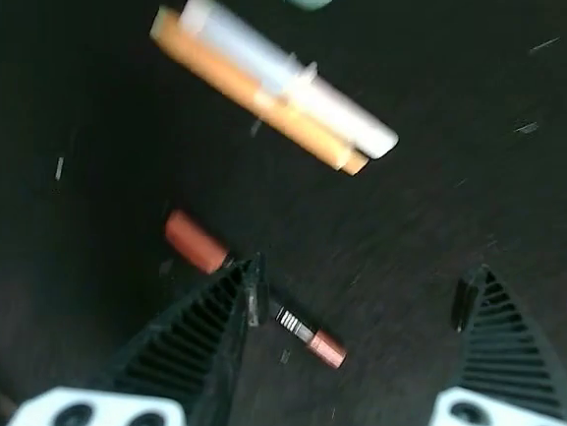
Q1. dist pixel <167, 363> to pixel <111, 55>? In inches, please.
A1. 8.9 in

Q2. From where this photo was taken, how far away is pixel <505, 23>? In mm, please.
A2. 285 mm

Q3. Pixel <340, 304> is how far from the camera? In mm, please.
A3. 295 mm

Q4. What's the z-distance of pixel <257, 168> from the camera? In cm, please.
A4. 27.8 cm

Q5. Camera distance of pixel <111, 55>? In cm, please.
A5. 26.2 cm

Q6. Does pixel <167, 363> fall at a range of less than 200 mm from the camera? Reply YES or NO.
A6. YES

